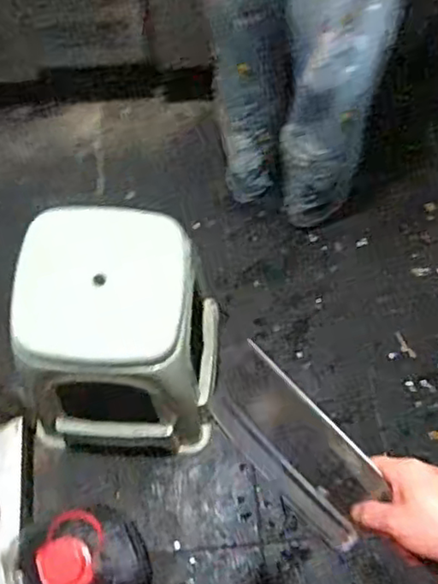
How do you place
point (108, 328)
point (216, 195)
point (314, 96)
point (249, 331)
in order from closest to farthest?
1. point (108, 328)
2. point (314, 96)
3. point (249, 331)
4. point (216, 195)

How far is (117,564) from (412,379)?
0.80m

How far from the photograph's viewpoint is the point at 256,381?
5.187 feet

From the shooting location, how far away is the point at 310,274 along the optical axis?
166.7cm

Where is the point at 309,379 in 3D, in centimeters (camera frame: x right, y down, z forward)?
(22.4, 22.0, 157.4)

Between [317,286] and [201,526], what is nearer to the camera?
[201,526]

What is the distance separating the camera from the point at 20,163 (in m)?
1.76

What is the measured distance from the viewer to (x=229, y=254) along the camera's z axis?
1.68 m

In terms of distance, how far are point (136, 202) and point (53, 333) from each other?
780 mm

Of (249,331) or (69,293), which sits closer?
(69,293)

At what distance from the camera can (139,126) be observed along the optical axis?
1809 mm

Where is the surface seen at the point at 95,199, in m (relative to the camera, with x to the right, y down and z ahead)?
(-0.332, -0.241, 1.792)

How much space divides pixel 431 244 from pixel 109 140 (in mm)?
902

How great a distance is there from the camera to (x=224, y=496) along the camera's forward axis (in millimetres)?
1397

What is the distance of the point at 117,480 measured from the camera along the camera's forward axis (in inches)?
55.14

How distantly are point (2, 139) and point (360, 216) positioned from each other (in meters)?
0.95

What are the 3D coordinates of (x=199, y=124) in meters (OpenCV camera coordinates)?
(-0.050, -0.443, 1.803)

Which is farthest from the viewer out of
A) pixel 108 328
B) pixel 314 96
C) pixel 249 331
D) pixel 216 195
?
pixel 216 195

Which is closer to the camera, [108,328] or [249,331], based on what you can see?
[108,328]

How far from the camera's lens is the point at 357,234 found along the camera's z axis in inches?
66.48

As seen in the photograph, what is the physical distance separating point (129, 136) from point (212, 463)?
36.04 inches

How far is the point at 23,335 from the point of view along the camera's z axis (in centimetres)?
107.4

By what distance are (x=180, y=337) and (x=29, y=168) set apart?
87.1 cm
